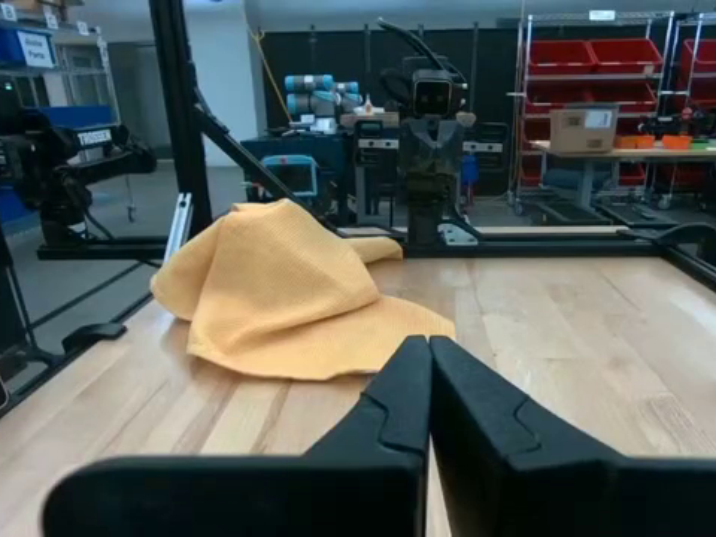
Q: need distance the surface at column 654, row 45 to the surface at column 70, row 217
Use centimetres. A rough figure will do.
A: 477 cm
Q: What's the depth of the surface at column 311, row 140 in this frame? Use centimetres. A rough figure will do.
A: 270 cm
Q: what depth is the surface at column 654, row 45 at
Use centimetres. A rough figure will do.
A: 400 cm
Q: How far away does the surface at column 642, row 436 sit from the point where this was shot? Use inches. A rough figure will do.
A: 13 in
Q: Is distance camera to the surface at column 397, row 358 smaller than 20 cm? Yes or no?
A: Yes
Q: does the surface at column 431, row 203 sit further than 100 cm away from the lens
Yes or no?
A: No
